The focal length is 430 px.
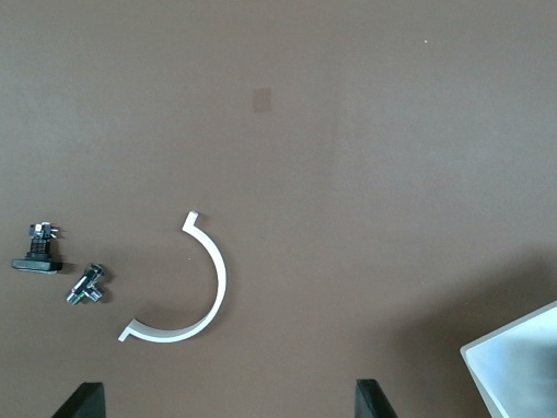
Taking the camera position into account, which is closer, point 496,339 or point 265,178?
point 496,339

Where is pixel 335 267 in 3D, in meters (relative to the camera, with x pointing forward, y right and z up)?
(0.554, 0.074, -0.077)

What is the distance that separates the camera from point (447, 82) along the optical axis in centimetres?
54.3

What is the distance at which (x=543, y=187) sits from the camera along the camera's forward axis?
1.807 ft

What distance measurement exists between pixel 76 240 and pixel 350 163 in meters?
0.372

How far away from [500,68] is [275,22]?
0.934 ft

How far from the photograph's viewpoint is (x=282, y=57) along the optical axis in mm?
538

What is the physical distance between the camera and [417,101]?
1.784 feet

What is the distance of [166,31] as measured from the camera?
0.535 m

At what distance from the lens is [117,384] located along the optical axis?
21.97 inches

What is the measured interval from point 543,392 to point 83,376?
554 mm

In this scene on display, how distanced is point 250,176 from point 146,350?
0.273 metres

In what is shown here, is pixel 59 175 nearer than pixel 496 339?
No

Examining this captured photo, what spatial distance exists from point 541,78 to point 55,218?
64.3cm

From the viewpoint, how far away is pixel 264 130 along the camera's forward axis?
54.3 centimetres

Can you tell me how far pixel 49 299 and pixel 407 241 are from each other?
48.1 cm

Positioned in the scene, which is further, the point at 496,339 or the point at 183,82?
the point at 183,82

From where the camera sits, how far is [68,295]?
0.538m

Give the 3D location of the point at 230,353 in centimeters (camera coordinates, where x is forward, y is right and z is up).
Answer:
(55.8, -6.5, -19.5)

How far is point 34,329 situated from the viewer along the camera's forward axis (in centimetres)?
55.2

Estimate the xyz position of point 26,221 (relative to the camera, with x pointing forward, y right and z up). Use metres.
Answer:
(0.545, -0.334, -0.016)
